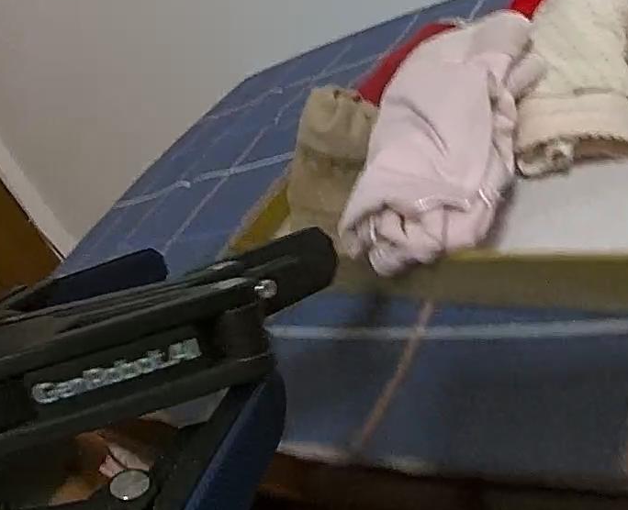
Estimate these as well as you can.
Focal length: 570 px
<question>From the camera's point of view, which is nearer: pixel x=225, y=166 or pixel x=440, y=228?</question>
<answer>Pixel x=440, y=228</answer>
<question>Which is nearest the camera out of pixel x=264, y=269 and pixel x=513, y=223?</question>
<answer>Pixel x=264, y=269</answer>
<question>Tell me how far into the scene pixel x=555, y=375 sits, measured from the camera. I need it in centimetres.</question>
<answer>About 16.4 cm</answer>
<question>So how far away from us is pixel x=553, y=371 in this picture (centimetres)?</question>
<answer>About 16.6 cm</answer>
<question>Any idea how far pixel x=8, y=226 is from pixel x=555, y=375 (centimetres)?</question>
<answer>About 159.3 cm</answer>
<question>What's the camera depth reading for pixel x=8, y=226 (centimetres)?</question>
<answer>About 144.2 cm</answer>
<question>Can you measure pixel x=264, y=269 to pixel x=440, y=228 (centimetres)?</question>
<answer>About 6.4 cm</answer>
